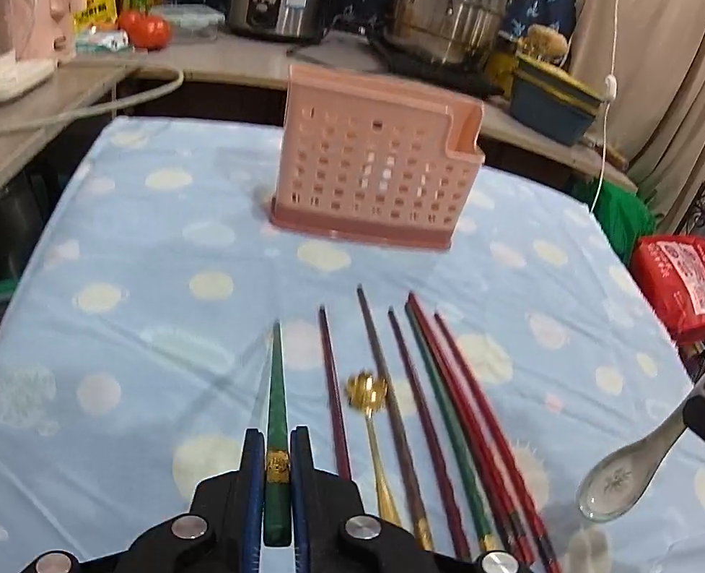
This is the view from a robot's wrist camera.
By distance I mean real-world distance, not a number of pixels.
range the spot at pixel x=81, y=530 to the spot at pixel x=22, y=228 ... 20.7 inches
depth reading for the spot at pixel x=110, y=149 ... 18.5 inches
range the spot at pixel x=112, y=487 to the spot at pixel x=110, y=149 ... 16.7 inches
